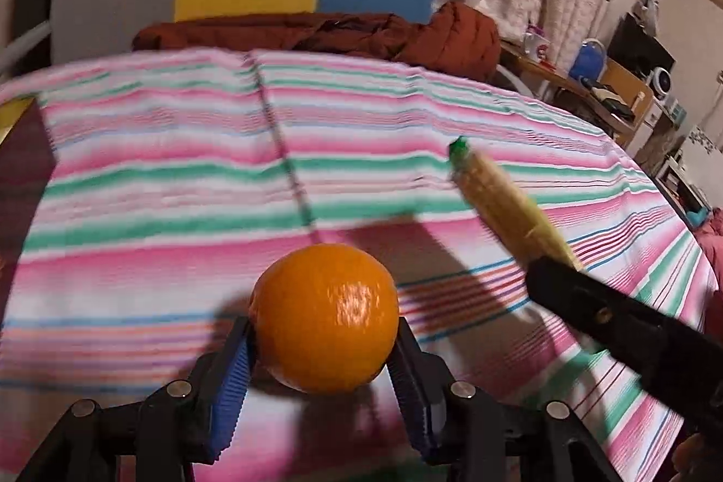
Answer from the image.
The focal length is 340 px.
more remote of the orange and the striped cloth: The striped cloth
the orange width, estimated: 4.5 cm
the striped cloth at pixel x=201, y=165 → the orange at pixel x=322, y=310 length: 13.9 cm
